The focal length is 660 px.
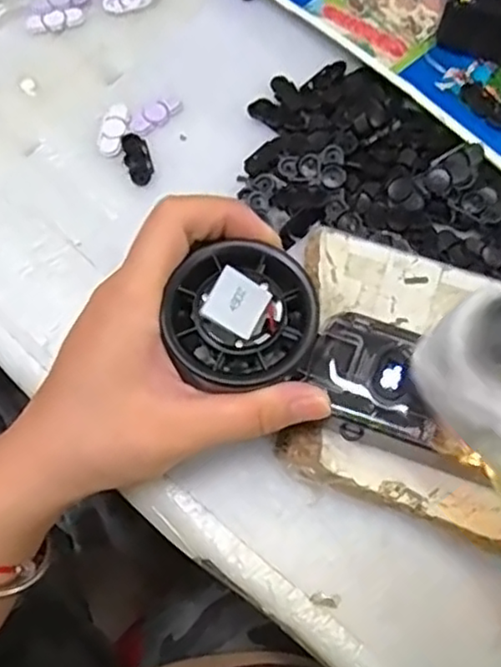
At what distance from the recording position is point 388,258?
306 millimetres

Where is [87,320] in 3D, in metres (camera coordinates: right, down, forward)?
(-0.060, -0.003, 0.251)

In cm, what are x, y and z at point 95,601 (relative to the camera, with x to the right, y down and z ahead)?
(-24.7, 43.2, 101.6)

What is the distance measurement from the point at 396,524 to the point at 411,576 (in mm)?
22

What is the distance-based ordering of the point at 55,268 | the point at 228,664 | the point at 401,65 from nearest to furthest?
the point at 55,268, the point at 401,65, the point at 228,664

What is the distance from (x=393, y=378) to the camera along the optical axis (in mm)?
249

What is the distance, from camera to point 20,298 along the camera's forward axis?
317 millimetres

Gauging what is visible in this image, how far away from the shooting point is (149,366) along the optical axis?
24.0 centimetres

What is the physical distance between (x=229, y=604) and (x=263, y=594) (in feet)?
0.64

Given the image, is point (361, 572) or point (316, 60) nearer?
point (361, 572)

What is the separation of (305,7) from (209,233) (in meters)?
0.19

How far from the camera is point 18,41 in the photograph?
0.38 meters

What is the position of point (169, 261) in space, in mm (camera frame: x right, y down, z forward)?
(-29, -24, 246)

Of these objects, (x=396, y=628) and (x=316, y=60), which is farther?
(x=316, y=60)

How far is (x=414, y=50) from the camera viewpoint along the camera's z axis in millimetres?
365

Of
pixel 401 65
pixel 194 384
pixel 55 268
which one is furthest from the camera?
pixel 401 65

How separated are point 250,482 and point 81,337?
0.309ft

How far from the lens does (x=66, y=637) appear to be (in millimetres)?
422

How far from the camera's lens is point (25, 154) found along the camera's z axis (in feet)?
1.15

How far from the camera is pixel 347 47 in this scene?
36.9cm

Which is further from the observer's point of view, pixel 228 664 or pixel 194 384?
pixel 228 664

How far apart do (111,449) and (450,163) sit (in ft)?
0.70

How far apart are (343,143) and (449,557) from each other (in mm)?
202
